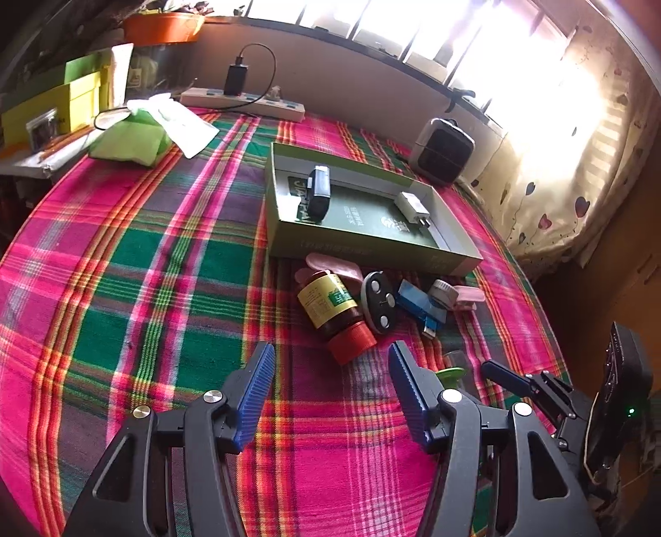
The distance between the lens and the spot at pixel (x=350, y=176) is 12.1 inches.
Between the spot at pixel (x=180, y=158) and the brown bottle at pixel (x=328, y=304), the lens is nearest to the brown bottle at pixel (x=328, y=304).
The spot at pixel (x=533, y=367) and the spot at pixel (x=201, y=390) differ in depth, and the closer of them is the spot at pixel (x=201, y=390).
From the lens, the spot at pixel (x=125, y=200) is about 6.7 inches away.
